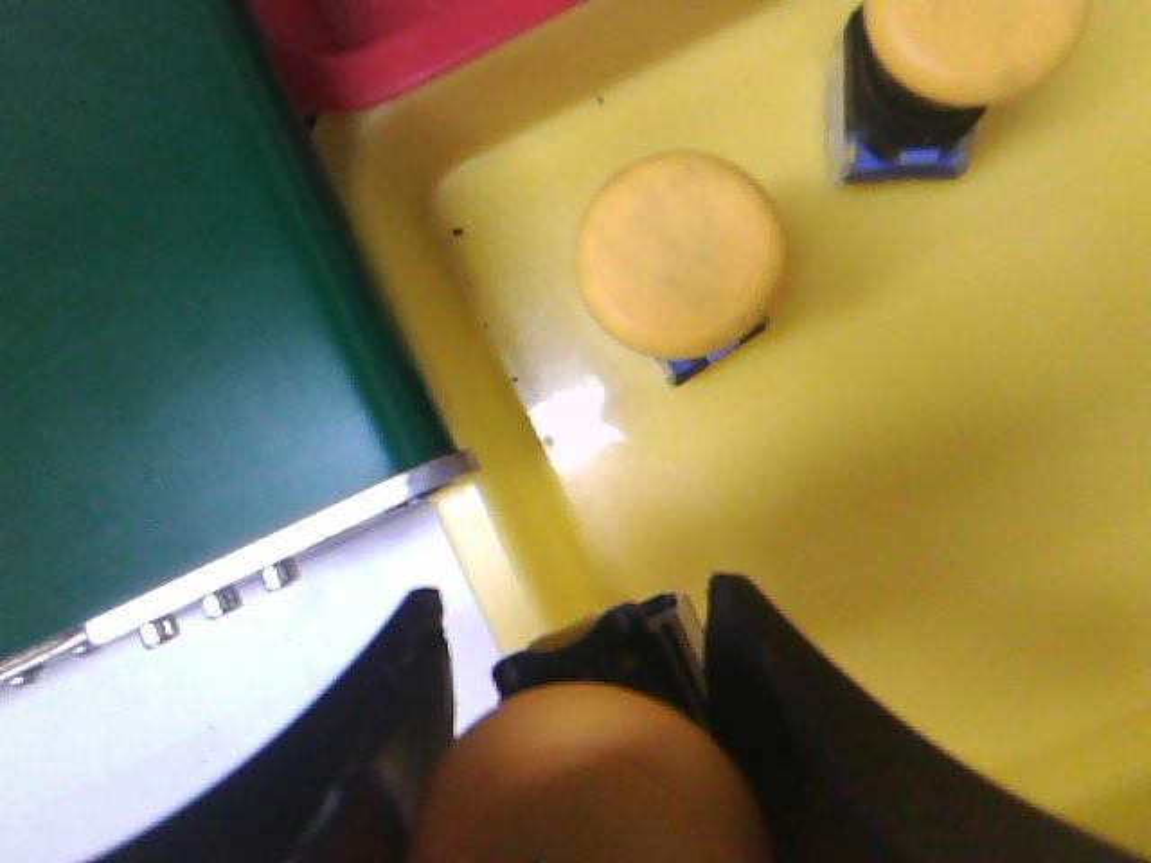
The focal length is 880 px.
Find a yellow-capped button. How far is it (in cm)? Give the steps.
Position in the image: (680, 238)
Endpoints: (578, 256), (783, 256)
Apparent span = 783 - 578 = 205 px
True span ≈ 3.8 cm
Distance = focal length · true span / apparent span = 880 · 3.8 / 205 = 16.3 cm
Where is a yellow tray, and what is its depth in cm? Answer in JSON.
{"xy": [918, 459], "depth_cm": 22.8}
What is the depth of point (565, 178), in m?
0.241
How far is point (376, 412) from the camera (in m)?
0.176
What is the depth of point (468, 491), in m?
0.207
